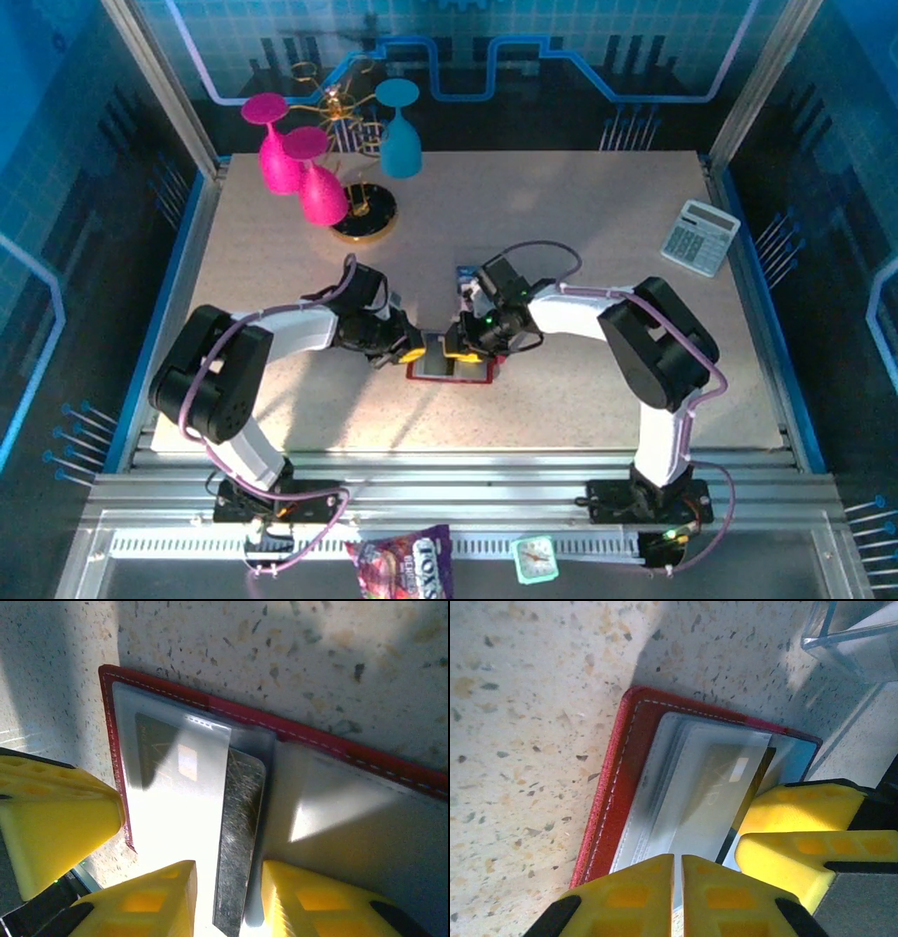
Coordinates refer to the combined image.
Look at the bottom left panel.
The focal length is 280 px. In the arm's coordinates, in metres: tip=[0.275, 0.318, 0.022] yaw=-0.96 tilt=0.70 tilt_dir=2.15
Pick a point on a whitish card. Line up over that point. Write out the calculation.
Whitish card: pixel (182, 811)
Spot straight below the gripper: (233, 869)
Error right in the picture ~ -0.025 m
Error up in the picture ~ 0.014 m
Picture right, in the arm's axes = (cos(yaw), sin(yaw)) = (cos(-0.96), sin(-0.96)) = (0.574, -0.819)
Picture up, in the arm's axes = (-sin(yaw), cos(yaw)) = (0.819, 0.574)
Move = error right * picture right + error up * picture up = -0.025 * (0.574, -0.819) + 0.014 * (0.819, 0.574) = (-0.003, 0.029) m
New position = tip + move = (0.275, 0.318) + (-0.003, 0.029) = (0.272, 0.347) m
Length of the move = sqrt((-0.003)**2 + 0.029**2) = 0.029 m
Already lined up (within 0.02 m)? 0.029 >= 0.02, so no
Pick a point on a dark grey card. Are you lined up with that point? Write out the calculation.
Dark grey card: pixel (241, 811)
Spot straight below the gripper: (233, 869)
Error right in the picture ~ 0.003 m
Error up in the picture ~ 0.026 m
Picture right, in the arm's axes = (cos(yaw), sin(yaw)) = (cos(-0.96), sin(-0.96)) = (0.574, -0.819)
Picture up, in the arm's axes = (-sin(yaw), cos(yaw)) = (0.819, 0.574)
Move = error right * picture right + error up * picture up = 0.003 * (0.574, -0.819) + 0.026 * (0.819, 0.574) = (0.023, 0.012) m
New position = tip + move = (0.275, 0.318) + (0.023, 0.012) = (0.298, 0.330) m
Length of the move = sqrt(0.023**2 + 0.012**2) = 0.026 m
Lined up (within 0.02 m)? 0.026 >= 0.02, so no
